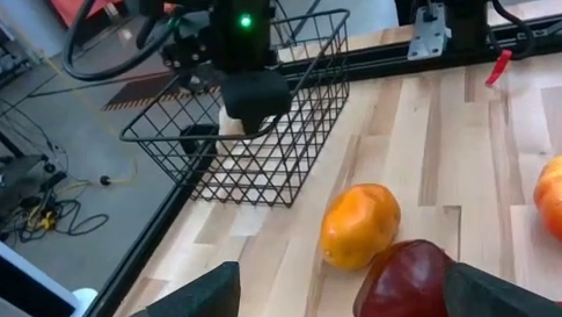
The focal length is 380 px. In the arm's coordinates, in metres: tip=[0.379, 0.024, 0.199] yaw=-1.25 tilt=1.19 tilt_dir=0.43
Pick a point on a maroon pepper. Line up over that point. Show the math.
Maroon pepper: pixel (404, 294)
Spot straight below the gripper: below the image
Offset right in the image: about 0.018 m
Offset up in the image: about 0.083 m
Image right, in the arm's axes = (cos(yaw), sin(yaw)) = (cos(-1.25), sin(-1.25)) = (0.315, -0.949)
Image up, in the arm's axes = (-sin(yaw), cos(yaw)) = (0.949, 0.315)
Move = offset right * image right + offset up * image up = 0.018 * (0.315, -0.949) + 0.083 * (0.949, 0.315) = (0.084, 0.009) m
Target = tip + move = (0.379, 0.024) + (0.084, 0.009) = (0.463, 0.033) m
Distance to move = sqrt(0.084^2 + 0.009^2) = 0.084 m
Lined up already (within 0.02 m)? 0.084 >= 0.02, so no
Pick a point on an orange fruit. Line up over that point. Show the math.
Orange fruit: pixel (360, 225)
Spot straight below the gripper: below the image
Offset right in the image: about -0.006 m
Offset up in the image: about 0.162 m
Image right, in the arm's axes = (cos(yaw), sin(yaw)) = (cos(-1.25), sin(-1.25)) = (0.315, -0.949)
Image up, in the arm's axes = (-sin(yaw), cos(yaw)) = (0.949, 0.315)
Move = offset right * image right + offset up * image up = -0.006 * (0.315, -0.949) + 0.162 * (0.949, 0.315) = (0.152, 0.057) m
Target = tip + move = (0.379, 0.024) + (0.152, 0.057) = (0.531, 0.081) m
Distance to move = sqrt(0.152^2 + 0.057^2) = 0.162 m
Lined up already (within 0.02 m)? 0.162 >= 0.02, so no
